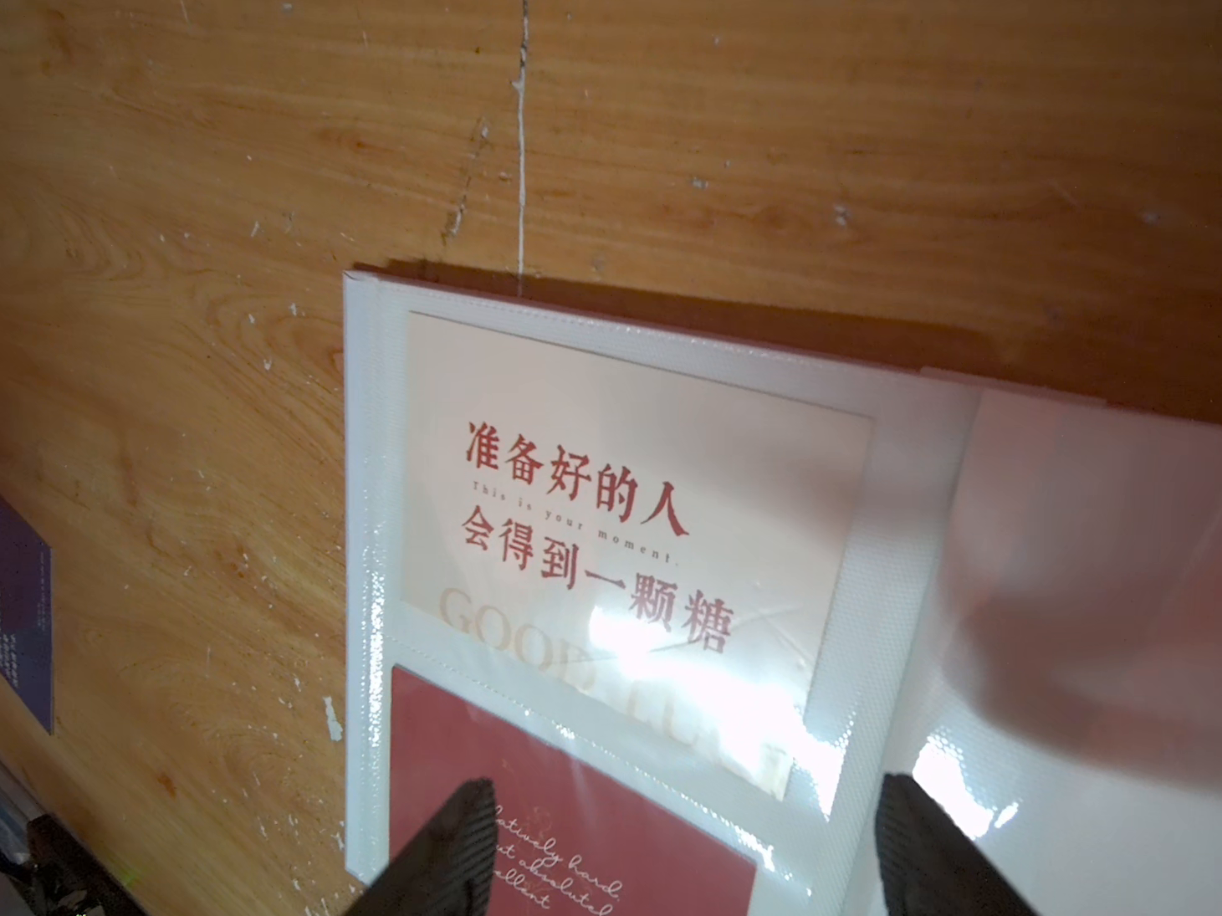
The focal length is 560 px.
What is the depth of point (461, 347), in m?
0.17
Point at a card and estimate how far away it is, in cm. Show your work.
Pixel: (631, 507)
Edge pixels: (570, 686), (643, 365)
Apparent size = √((643 - 570)² + (686 - 365)²) = 329 px
True size ≈ 9.3 cm
Depth = focal length · true size / apparent size = 560 · 9.3 / 329 = 15.8 cm
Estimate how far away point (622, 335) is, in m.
0.15
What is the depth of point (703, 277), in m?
0.15
